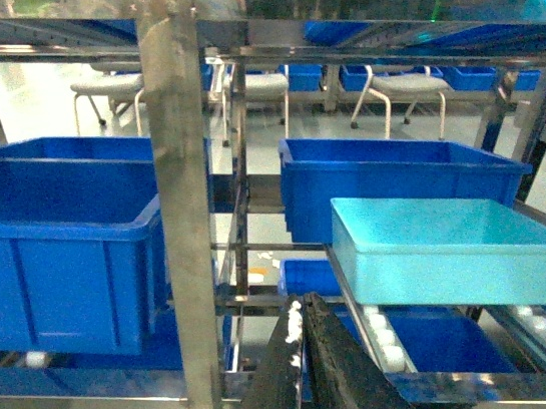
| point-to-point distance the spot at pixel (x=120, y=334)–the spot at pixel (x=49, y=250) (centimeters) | 12.8 |
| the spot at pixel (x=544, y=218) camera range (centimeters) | 86.8 |
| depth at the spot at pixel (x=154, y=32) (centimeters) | 25.2 |
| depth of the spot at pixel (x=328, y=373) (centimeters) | 7.8 |
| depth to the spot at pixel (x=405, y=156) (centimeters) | 110.9 |
